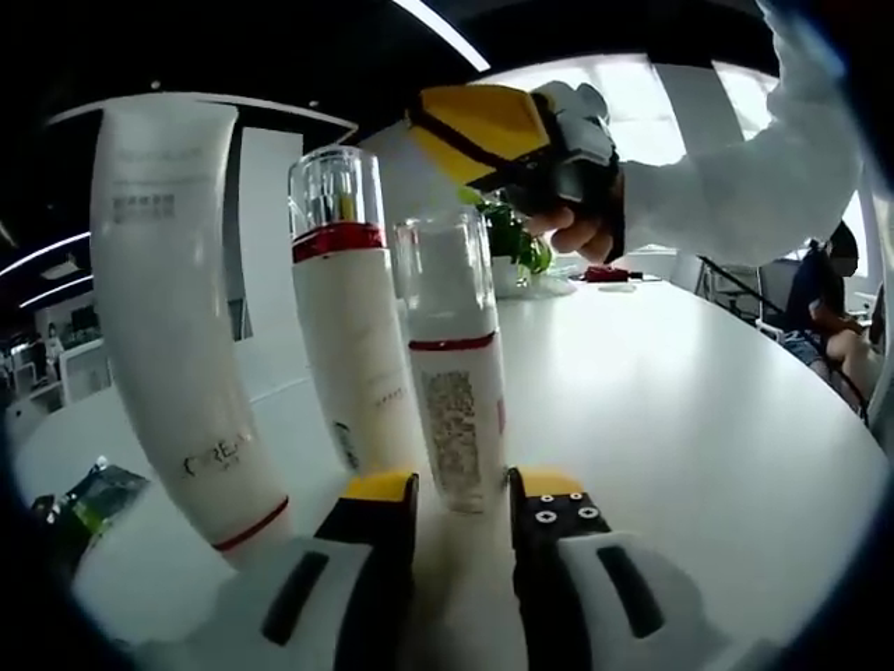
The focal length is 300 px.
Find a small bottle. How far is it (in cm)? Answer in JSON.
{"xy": [442, 248], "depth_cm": 7.4}
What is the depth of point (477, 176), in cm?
10.5
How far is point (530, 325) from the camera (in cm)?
46.9
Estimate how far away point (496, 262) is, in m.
0.824
